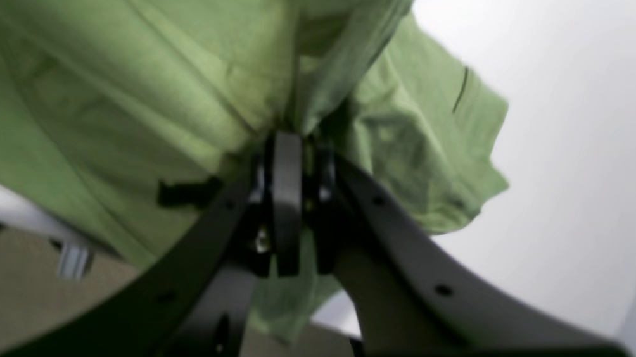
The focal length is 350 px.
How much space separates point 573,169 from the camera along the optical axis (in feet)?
0.763

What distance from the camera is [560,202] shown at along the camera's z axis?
9.37 inches

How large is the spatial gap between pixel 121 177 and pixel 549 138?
9.59 inches

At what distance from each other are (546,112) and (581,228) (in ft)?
0.306

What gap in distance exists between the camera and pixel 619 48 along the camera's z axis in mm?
210

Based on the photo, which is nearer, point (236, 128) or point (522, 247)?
point (236, 128)

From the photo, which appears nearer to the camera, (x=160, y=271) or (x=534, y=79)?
(x=160, y=271)

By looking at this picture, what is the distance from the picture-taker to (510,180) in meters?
0.223

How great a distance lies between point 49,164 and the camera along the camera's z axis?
0.153 m

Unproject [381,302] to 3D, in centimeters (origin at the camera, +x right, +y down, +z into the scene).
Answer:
(1.3, 2.6, 7.3)

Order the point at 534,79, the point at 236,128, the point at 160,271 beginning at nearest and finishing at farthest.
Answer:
the point at 160,271 → the point at 236,128 → the point at 534,79

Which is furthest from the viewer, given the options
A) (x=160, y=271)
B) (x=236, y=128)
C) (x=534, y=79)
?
(x=534, y=79)

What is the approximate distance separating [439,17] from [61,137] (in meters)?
0.195

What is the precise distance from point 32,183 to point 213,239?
13.8 centimetres

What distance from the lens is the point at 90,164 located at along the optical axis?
154 millimetres

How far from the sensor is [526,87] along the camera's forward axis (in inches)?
8.09

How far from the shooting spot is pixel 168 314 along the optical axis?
0.054 m

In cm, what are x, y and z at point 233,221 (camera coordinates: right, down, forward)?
(-1.9, 1.0, 7.8)

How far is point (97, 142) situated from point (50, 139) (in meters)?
0.023

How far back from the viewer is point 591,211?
24.6cm

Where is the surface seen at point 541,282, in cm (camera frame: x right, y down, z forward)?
(15.7, 7.3, 25.4)

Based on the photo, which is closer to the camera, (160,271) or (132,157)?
(160,271)

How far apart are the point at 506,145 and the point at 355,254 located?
0.562 feet
